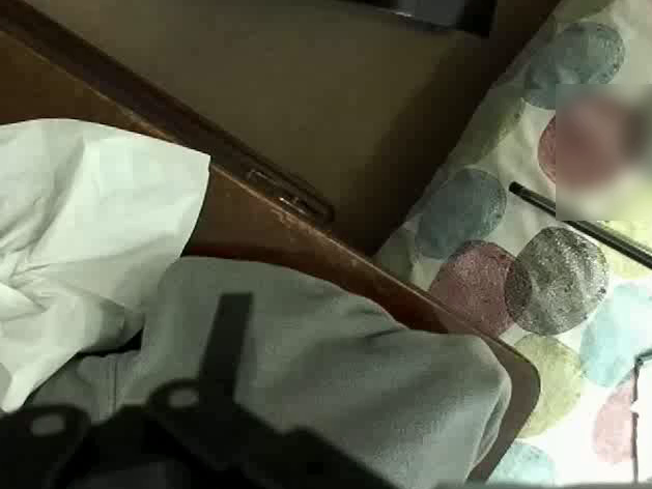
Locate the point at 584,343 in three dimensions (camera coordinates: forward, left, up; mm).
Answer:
(1011, -341, -131)

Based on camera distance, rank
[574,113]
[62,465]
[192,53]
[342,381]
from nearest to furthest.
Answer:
[62,465] < [342,381] < [574,113] < [192,53]

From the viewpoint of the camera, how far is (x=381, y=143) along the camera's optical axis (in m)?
1.283

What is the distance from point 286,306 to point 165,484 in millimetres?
334

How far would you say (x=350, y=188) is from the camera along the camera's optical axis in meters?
1.294

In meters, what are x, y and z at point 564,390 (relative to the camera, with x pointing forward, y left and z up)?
(1.022, -0.318, -0.194)

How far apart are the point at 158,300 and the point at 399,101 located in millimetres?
900

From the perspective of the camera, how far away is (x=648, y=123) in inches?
38.96

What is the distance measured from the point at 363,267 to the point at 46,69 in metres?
0.228

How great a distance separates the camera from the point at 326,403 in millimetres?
432

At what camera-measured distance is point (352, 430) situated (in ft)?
1.400

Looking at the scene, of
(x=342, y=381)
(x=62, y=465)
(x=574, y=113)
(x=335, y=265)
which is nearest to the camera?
(x=62, y=465)

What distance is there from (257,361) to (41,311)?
12.5 cm

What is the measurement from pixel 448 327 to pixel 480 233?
22.44 inches

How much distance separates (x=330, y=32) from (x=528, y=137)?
14.78 inches

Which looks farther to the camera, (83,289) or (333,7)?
(333,7)

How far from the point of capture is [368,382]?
0.435m

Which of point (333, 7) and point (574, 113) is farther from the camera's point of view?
point (333, 7)

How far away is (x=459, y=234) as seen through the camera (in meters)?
1.069

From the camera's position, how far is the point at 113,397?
1.367 feet

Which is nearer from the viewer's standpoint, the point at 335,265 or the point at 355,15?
the point at 335,265

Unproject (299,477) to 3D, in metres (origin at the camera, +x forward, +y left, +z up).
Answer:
(0.091, 0.003, -0.027)

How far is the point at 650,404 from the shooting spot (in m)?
1.048
